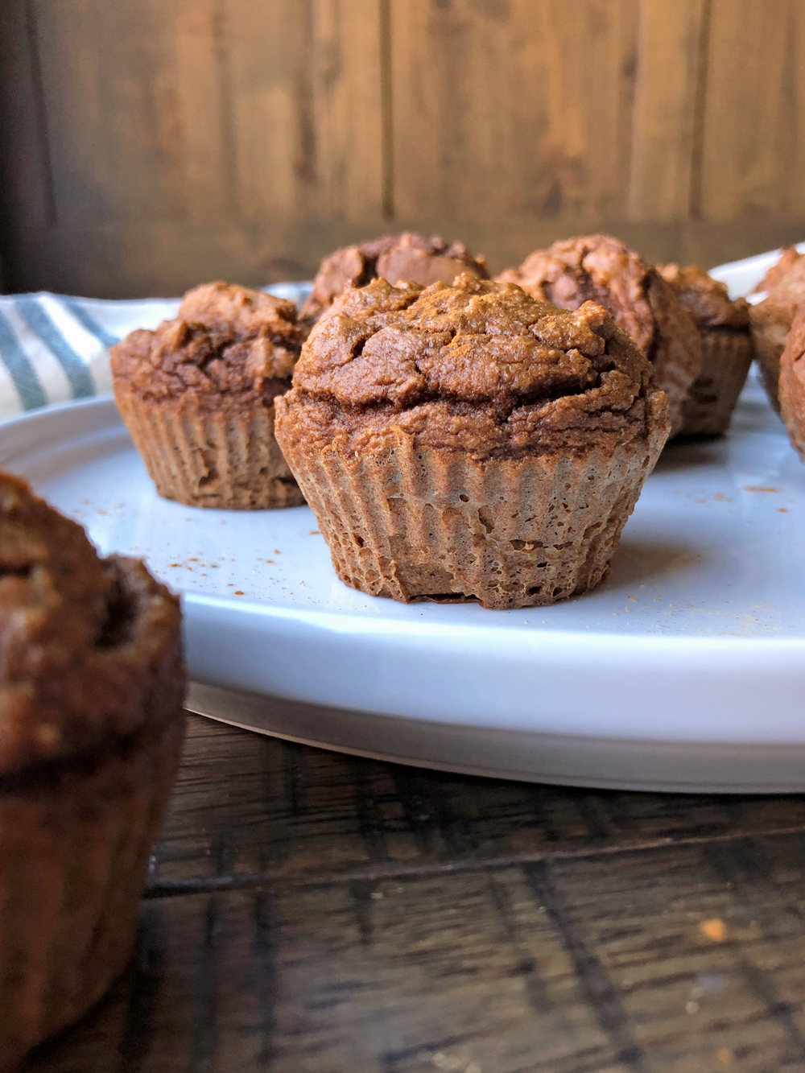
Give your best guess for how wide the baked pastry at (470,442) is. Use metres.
roughly 0.069 metres
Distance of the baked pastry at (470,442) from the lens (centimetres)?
roughly 25.0 centimetres
